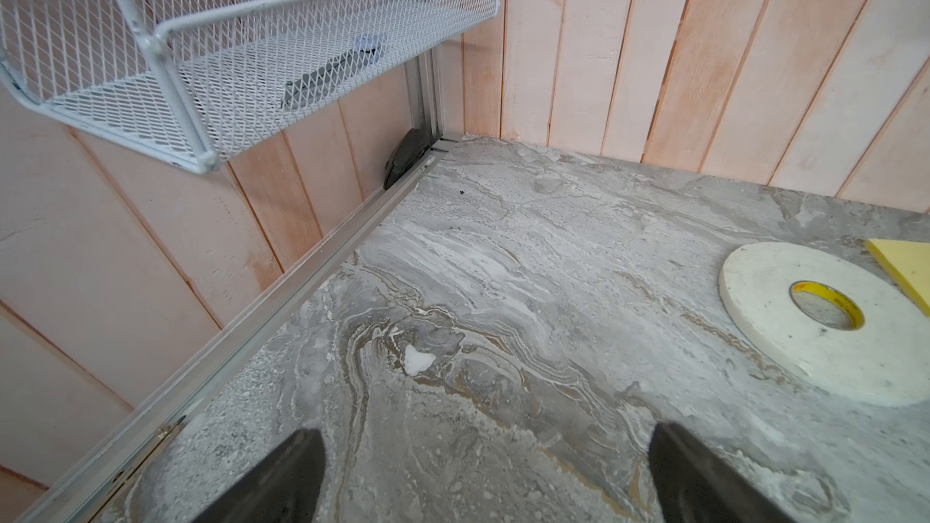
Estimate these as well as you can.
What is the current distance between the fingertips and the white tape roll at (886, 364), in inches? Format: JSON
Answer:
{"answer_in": 10}
